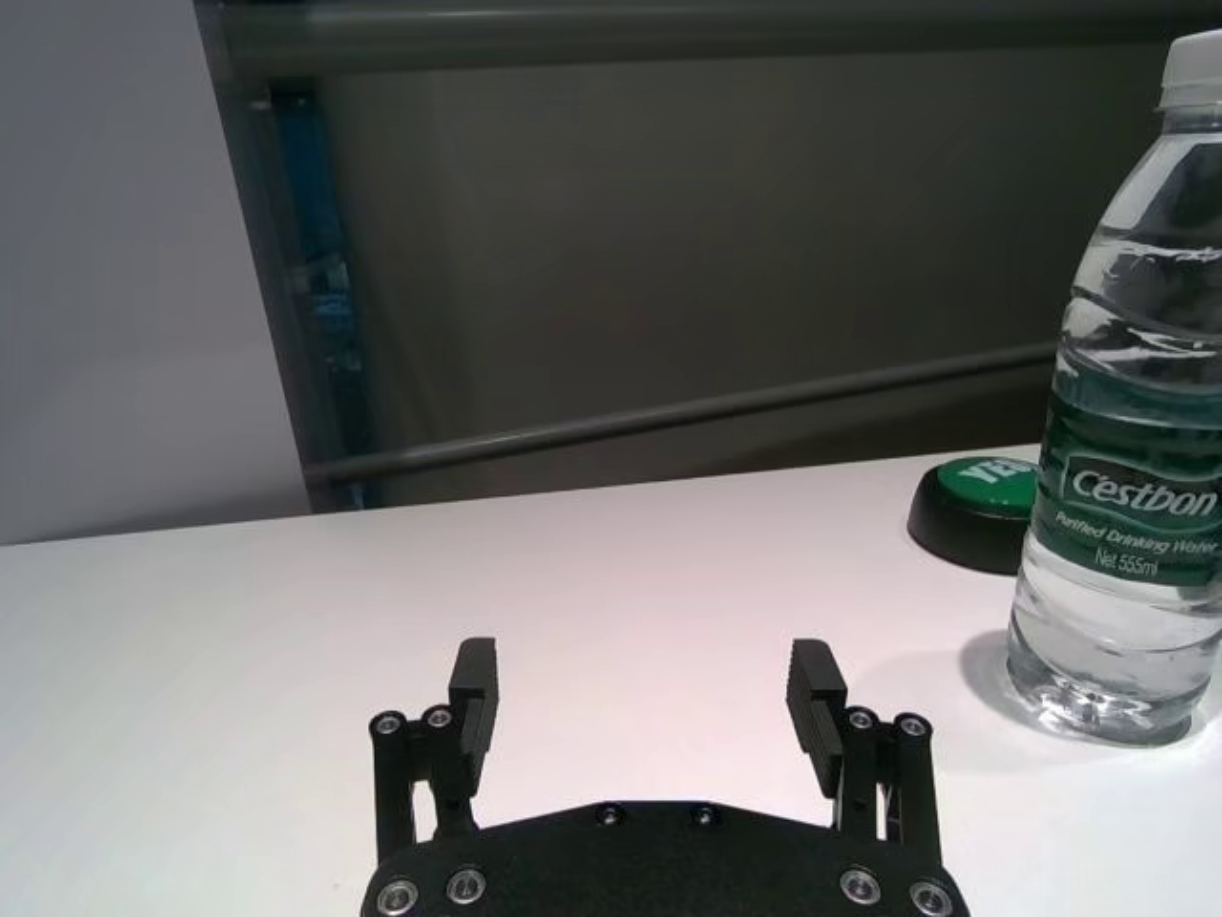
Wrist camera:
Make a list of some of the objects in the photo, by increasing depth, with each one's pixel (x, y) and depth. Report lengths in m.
- clear plastic water bottle: [1116, 621]; 0.246 m
- green push button: [974, 512]; 0.374 m

